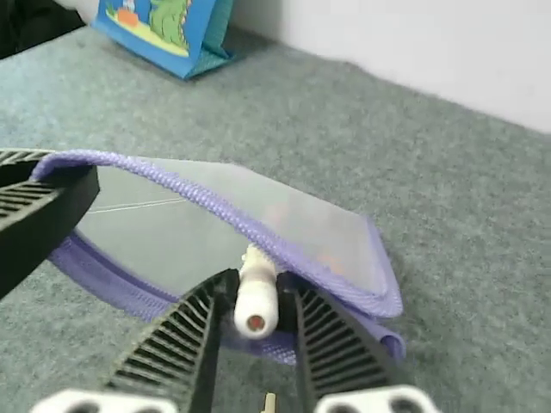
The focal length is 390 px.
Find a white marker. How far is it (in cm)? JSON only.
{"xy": [256, 313], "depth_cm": 11.0}
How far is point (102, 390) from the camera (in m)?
0.075
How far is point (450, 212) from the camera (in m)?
0.320
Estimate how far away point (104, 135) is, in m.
0.401
